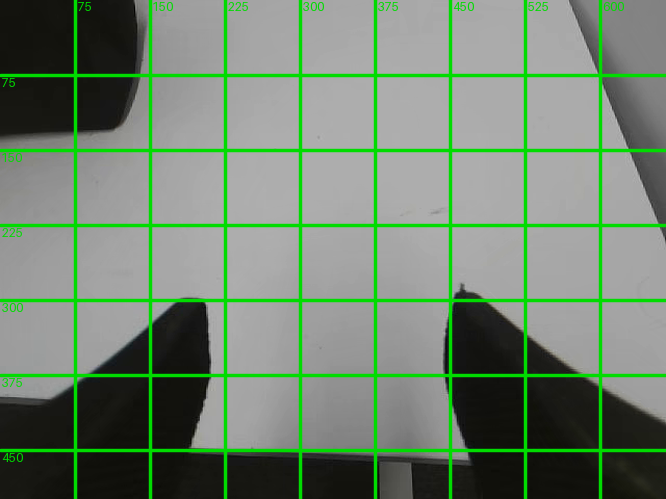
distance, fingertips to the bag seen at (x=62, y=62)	36.6 centimetres
